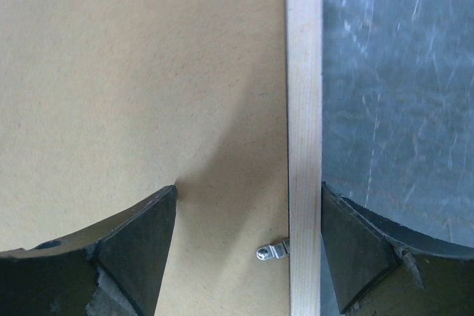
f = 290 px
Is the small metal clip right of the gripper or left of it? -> Right.
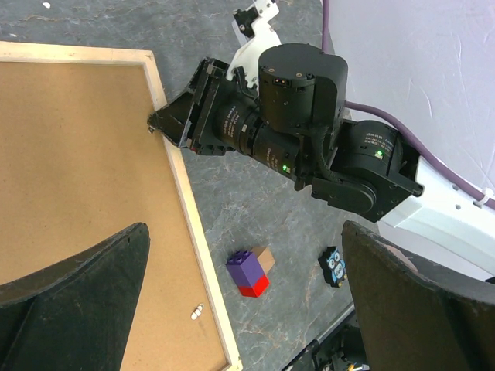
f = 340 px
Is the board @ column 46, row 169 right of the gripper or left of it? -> Left.
